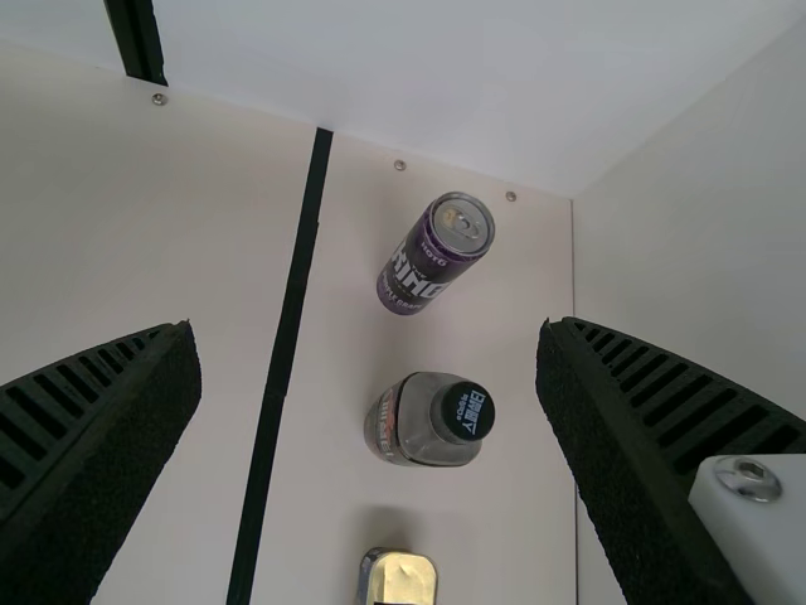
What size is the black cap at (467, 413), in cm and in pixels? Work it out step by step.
Actual size ≈ 3.7 cm
Edge pixels: (467, 381), (467, 440)
Apparent size = 440 - 381 = 59 px
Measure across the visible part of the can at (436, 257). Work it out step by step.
Actual size ≈ 5.3 cm
Edge pixels: (412, 229), (455, 279)
Apparent size = √((455 - 412)² + (279 - 229)²) = 66 px
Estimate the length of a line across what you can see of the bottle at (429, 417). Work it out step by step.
Actual size ≈ 6.5 cm
Edge pixels: (429, 372), (429, 465)
Apparent size = 465 - 372 = 93 px
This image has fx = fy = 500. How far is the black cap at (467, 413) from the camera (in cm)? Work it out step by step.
Distance from the camera = focal length × actual size / apparent size = 500 × 3.7 / 59 = 31.4 cm
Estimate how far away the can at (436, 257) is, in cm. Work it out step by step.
Distance from the camera = focal length × actual size / apparent size = 500 × 5.3 / 66 = 40.2 cm
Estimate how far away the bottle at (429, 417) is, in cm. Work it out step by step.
Distance from the camera = focal length × actual size / apparent size = 500 × 6.5 / 93 = 34.9 cm
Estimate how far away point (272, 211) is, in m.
0.497
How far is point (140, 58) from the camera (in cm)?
47.6
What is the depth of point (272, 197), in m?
0.501
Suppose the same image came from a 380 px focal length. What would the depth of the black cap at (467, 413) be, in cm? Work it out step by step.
Distance from the camera = focal length × actual size / apparent size = 380 × 3.7 / 59 = 23.8 cm
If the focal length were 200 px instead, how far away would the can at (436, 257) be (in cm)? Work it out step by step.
Distance from the camera = focal length × actual size / apparent size = 200 × 5.3 / 66 = 16.1 cm
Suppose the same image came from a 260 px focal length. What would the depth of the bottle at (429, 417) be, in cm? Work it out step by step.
Distance from the camera = focal length × actual size / apparent size = 260 × 6.5 / 93 = 18.2 cm
